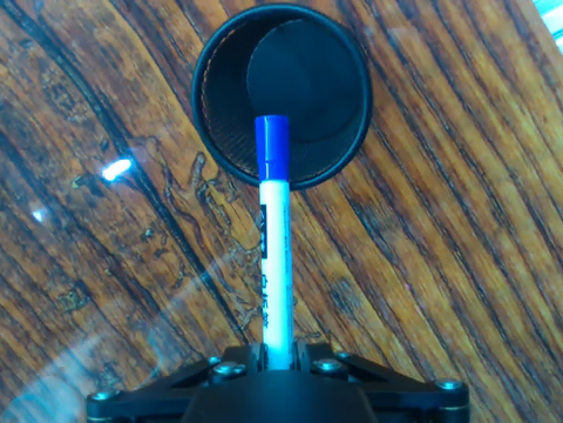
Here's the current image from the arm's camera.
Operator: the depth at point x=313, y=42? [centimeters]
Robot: 33.5 centimeters
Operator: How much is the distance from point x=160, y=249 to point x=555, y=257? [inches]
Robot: 11.1 inches
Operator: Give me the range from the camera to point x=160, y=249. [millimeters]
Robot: 408 millimeters
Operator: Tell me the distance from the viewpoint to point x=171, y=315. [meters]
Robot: 0.425 meters
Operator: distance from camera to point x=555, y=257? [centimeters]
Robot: 35.8 centimeters
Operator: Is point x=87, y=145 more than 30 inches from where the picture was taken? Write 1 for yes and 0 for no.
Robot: 0
